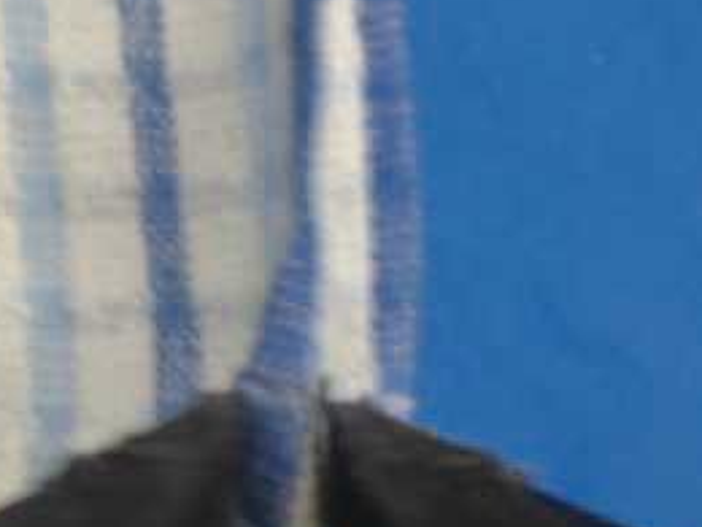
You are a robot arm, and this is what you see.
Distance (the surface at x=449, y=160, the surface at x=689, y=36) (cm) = 3.7
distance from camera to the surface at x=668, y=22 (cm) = 22.7
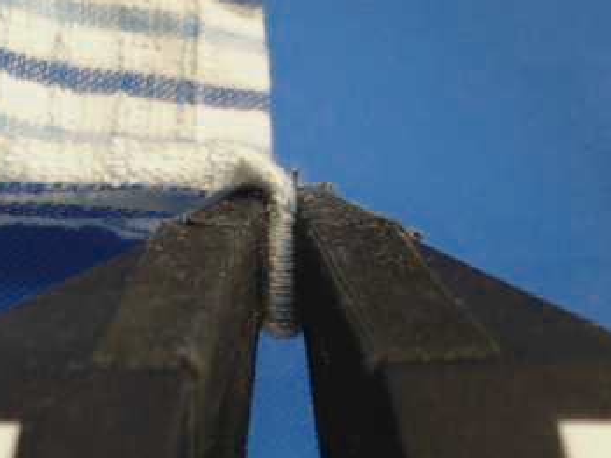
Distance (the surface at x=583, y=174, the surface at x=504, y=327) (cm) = 18.9
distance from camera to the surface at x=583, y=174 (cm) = 27.2
